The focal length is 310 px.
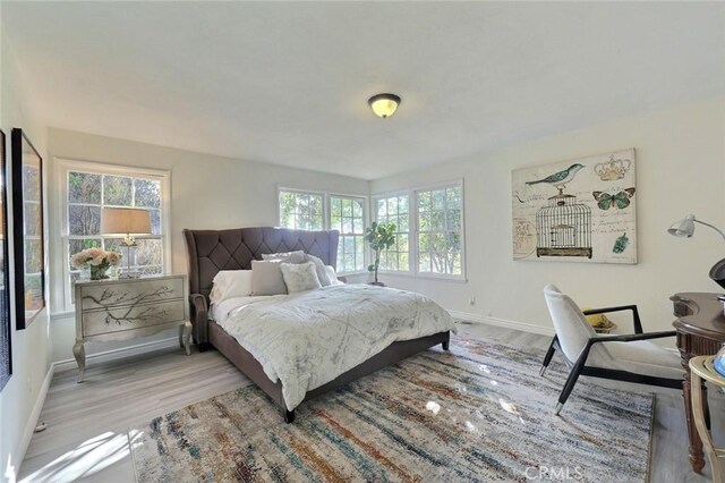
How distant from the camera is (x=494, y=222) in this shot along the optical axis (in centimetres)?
434

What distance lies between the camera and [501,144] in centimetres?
406

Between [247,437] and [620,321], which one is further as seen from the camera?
[620,321]

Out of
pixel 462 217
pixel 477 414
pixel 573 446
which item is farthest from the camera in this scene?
pixel 462 217

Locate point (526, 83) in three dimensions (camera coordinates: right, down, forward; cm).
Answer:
(133, -129, 249)

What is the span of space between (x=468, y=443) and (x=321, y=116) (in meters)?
2.96

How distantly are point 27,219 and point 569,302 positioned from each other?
12.3 feet

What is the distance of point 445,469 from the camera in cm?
169

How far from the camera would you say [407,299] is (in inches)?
125

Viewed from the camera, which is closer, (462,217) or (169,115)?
(169,115)

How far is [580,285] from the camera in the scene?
3631 mm

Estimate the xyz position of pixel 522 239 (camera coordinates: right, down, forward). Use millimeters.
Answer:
(2108, -22, 4027)

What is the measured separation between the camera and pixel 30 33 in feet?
5.92

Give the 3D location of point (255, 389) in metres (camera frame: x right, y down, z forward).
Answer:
(-0.92, 1.27, 2.62)

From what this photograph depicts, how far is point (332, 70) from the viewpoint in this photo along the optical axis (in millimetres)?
2256

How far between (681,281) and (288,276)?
4047 millimetres

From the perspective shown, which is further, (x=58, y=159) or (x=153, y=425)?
(x=58, y=159)

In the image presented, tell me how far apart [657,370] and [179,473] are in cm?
295

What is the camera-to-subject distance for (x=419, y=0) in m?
1.63

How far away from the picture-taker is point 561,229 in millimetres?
3705

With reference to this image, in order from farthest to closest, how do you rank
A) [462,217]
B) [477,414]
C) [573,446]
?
[462,217]
[477,414]
[573,446]

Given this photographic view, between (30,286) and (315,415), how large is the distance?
2.14 m

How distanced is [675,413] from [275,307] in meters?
3.13
